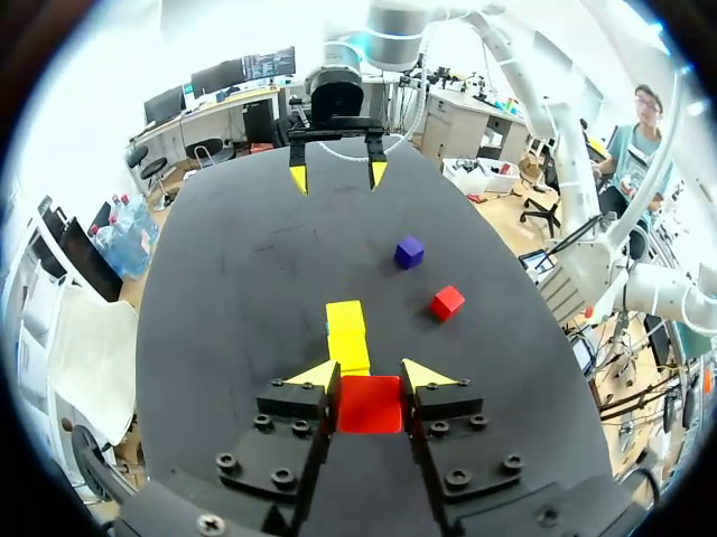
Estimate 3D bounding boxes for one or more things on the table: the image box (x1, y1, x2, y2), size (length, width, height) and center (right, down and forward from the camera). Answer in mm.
- purple cube: [394, 236, 425, 270]; [36, 34, 31]; [74, -20, 344] mm

